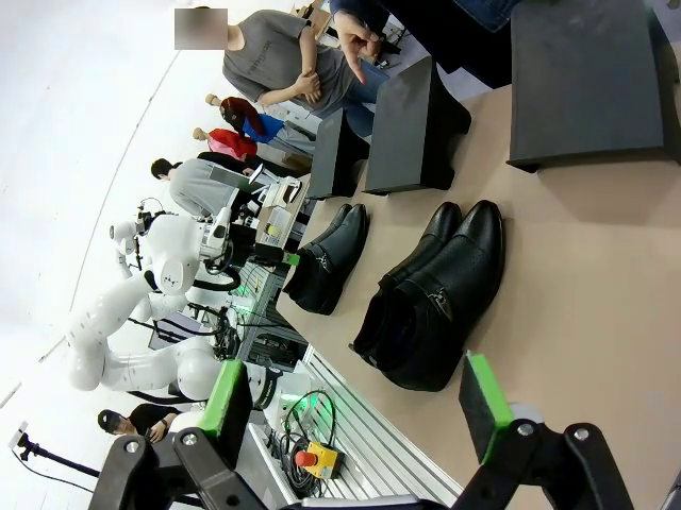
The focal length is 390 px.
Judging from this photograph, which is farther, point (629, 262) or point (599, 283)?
point (599, 283)

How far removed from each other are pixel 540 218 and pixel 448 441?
30.3 cm

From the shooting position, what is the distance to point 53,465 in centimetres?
191.4

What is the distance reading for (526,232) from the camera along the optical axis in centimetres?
45.3

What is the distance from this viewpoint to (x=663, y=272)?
269 mm

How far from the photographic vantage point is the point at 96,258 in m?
3.06

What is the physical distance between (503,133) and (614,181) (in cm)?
24.2

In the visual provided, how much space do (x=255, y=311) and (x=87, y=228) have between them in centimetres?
210.9

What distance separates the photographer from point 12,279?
273.2cm

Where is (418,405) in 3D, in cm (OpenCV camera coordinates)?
(10.9, 20.1, 51.0)

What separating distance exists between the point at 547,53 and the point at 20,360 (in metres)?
4.12

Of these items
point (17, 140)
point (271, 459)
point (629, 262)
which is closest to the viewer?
point (629, 262)

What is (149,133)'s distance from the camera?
3070mm

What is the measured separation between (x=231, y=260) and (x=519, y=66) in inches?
26.43

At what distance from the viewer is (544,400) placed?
0.34 m

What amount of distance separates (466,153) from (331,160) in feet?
1.57

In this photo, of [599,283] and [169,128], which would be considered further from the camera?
[169,128]

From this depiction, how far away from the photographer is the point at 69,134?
9.097ft

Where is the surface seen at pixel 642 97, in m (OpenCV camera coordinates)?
(0.290, -0.160, 0.264)

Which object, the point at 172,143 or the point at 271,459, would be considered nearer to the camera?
the point at 271,459

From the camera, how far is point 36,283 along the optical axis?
2847 mm

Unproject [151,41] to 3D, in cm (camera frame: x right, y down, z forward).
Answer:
(-179.1, -208.6, 290.6)

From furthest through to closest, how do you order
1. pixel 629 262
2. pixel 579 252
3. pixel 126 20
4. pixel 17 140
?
pixel 126 20 > pixel 17 140 > pixel 579 252 > pixel 629 262
